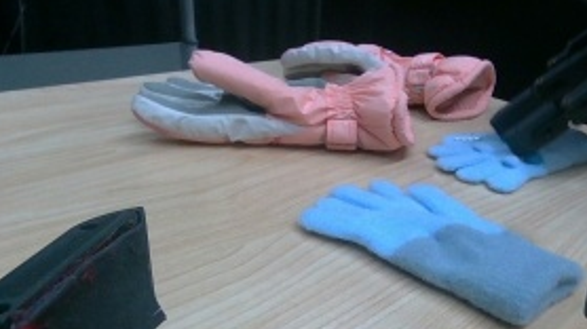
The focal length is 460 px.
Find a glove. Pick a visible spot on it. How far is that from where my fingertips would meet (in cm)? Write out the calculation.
Where the fingertips would meet: pixel (366, 243), depth ~ 11.4 cm
Glove: pixel (414, 228), depth ~ 23.1 cm
Forward = object depth - fingertip depth = 23.1 - 11.4 = 11.7 cm
Right of the fingertips ~ 3.4 cm
Down from the fingertips ~ 0.0 cm
Distance = sqrt(forward**2 + right**2 + down**2) = sqrt(11.7**2 + 3.4**2 + 0.0**2) = 12.2 cm
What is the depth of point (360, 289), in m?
0.207
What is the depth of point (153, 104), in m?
0.321
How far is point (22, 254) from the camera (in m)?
0.213
